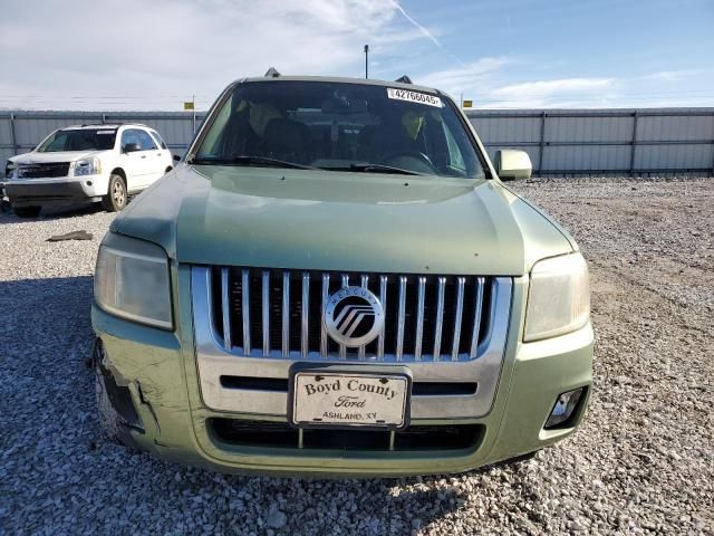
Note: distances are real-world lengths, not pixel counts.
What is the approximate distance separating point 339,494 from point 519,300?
1.11m

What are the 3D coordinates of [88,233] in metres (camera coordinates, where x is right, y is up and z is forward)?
(-3.97, 0.50, 8.17)

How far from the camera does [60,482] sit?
7.44 feet

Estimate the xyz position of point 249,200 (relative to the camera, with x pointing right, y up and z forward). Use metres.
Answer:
(-0.41, 0.26, 2.09)

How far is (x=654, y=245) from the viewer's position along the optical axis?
25.8 feet

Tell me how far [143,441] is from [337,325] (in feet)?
2.58

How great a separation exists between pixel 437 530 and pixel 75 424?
5.97 ft

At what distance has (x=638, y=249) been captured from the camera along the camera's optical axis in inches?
298

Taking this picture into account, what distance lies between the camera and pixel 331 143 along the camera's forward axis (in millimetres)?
3031

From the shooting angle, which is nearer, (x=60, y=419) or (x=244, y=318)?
(x=244, y=318)

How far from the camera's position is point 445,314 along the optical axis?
5.79 ft

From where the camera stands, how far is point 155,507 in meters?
2.13

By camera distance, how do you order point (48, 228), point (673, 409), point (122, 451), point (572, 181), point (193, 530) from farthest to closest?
1. point (572, 181)
2. point (48, 228)
3. point (673, 409)
4. point (122, 451)
5. point (193, 530)

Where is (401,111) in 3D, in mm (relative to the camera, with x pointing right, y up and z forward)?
(262, 931, 3279)

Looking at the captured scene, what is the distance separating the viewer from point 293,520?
2.09m

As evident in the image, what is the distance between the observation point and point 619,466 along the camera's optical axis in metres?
2.49

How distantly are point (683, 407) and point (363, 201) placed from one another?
7.44 feet

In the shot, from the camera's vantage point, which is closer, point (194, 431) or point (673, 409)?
point (194, 431)

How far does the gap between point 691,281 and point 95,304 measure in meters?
5.85

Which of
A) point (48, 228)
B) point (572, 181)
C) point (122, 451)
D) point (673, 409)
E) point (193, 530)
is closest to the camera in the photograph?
point (193, 530)

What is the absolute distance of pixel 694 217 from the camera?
1054cm

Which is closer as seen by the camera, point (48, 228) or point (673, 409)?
point (673, 409)

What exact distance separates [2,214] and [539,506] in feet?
39.6
